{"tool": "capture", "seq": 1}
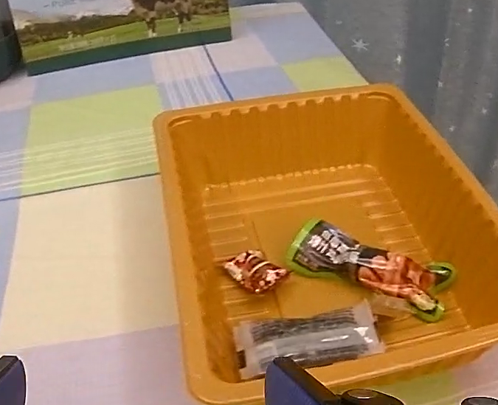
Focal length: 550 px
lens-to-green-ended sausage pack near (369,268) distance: 36.4 cm
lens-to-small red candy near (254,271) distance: 37.3 cm
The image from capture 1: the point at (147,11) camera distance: 66.3 cm
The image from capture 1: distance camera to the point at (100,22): 65.5 cm
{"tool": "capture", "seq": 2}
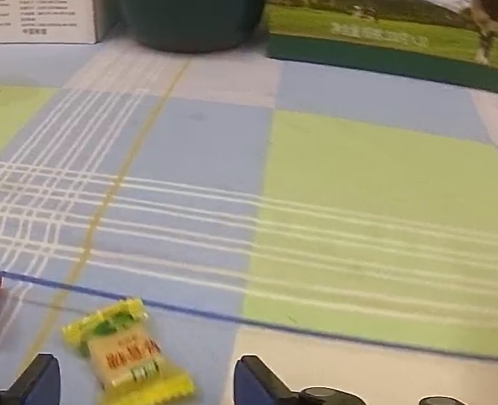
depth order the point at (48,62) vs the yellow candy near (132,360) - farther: the point at (48,62)
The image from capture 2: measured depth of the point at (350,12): 39.4 cm
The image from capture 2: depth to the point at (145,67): 39.5 cm
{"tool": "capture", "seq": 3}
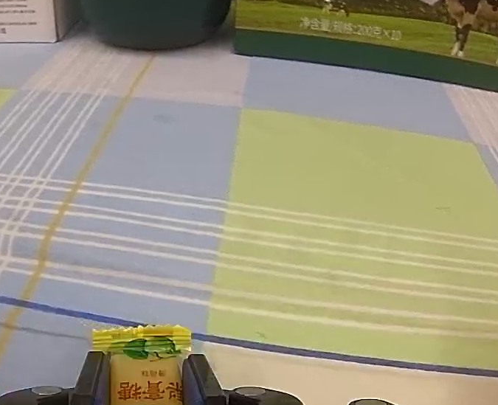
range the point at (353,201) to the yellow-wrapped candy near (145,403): 16.7 cm
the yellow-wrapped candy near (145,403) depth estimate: 12.5 cm
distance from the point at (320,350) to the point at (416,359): 3.7 cm
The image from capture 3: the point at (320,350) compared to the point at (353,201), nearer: the point at (320,350)
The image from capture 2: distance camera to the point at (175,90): 36.3 cm
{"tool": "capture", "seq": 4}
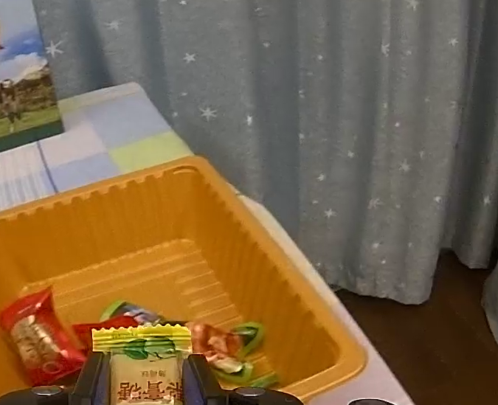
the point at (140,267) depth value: 46.1 cm
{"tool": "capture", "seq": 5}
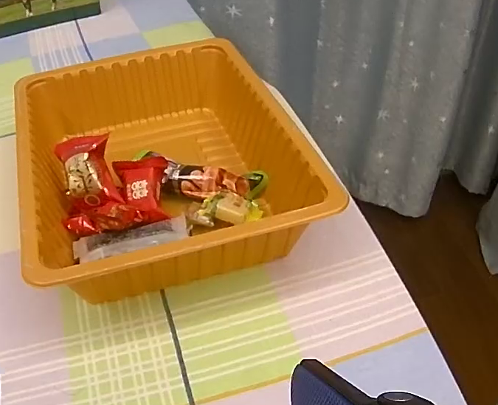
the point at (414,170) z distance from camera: 143.1 cm
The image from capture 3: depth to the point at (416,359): 19.2 cm
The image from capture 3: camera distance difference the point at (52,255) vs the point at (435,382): 3.3 cm
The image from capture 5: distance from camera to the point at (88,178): 41.1 cm
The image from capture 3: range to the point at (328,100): 35.1 cm
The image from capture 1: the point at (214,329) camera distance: 30.3 cm
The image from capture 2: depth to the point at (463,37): 38.9 cm
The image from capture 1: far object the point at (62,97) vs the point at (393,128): the point at (62,97)
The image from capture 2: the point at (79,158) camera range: 29.0 cm
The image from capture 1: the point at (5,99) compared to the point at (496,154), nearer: the point at (5,99)
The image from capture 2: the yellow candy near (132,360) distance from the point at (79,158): 14.6 cm
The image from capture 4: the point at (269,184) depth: 119.9 cm
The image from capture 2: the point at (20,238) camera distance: 23.6 cm
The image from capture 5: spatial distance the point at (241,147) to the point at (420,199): 108.7 cm
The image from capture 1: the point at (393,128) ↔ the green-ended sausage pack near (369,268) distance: 14.7 cm
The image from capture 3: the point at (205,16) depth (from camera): 39.7 cm
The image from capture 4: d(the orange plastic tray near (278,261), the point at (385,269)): 110.1 cm
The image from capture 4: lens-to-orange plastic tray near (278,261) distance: 35.6 cm
